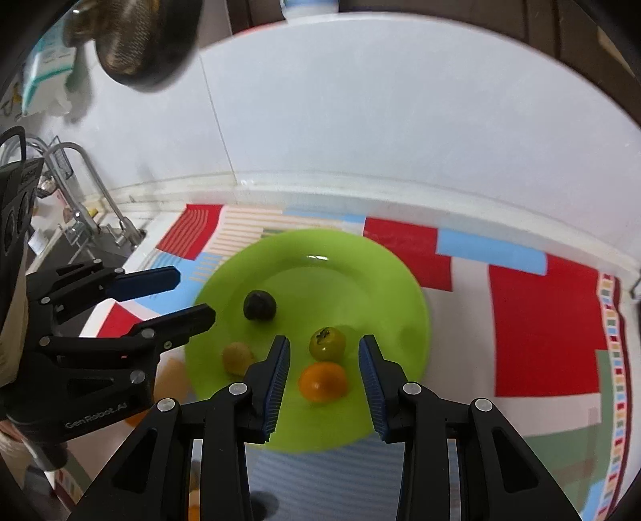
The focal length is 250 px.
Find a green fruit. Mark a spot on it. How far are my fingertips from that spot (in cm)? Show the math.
Where the fingertips would meet: at (326, 343), depth ≈ 12.9 cm
Green fruit: at (327, 343), depth ≈ 17.7 cm
Forward = object depth - fingertip depth = 17.7 - 12.9 = 4.8 cm
Right of the fingertips ≈ 0.2 cm
Down from the fingertips ≈ 1.3 cm
Straight-line distance = √(forward² + right² + down²) = √(4.8² + 0.2² + 1.3²) = 5.0 cm
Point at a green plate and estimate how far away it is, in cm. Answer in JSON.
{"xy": [385, 281], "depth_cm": 22.3}
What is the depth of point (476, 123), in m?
0.169
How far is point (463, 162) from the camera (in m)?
0.206
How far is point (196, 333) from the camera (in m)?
0.122
